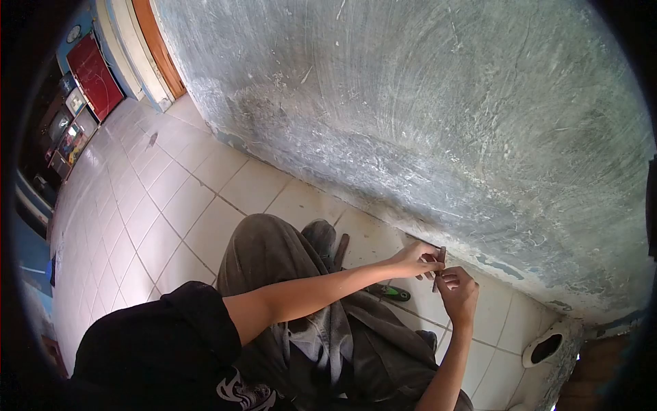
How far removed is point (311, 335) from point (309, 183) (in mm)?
452

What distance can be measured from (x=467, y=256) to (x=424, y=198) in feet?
0.794

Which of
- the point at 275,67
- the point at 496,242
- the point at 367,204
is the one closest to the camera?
the point at 275,67

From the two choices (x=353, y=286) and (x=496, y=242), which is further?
(x=496, y=242)

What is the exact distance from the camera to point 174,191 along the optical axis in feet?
2.180

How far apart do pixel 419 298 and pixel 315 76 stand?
0.542 meters

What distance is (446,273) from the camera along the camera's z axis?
359 millimetres

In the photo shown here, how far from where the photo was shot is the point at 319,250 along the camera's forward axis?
44.0 cm

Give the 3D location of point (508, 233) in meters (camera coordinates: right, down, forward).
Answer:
(0.349, 0.051, 0.330)

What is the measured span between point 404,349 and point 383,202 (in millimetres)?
339

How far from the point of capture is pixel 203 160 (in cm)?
72.5

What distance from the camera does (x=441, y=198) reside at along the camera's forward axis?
0.379m

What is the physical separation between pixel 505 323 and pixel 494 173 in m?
0.509

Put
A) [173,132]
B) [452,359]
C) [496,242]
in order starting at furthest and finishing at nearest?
[173,132], [496,242], [452,359]

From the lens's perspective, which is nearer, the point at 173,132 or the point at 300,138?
the point at 300,138

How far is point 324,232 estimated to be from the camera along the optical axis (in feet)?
1.496

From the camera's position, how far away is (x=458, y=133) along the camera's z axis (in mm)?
250

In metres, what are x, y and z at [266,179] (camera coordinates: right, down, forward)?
(-0.238, -0.095, 0.663)

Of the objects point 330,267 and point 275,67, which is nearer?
point 275,67

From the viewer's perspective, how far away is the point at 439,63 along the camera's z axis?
0.600 feet

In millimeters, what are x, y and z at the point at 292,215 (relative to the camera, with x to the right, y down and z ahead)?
(-136, 22, 603)

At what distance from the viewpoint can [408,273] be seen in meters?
0.340

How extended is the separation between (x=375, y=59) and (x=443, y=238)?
43.4cm
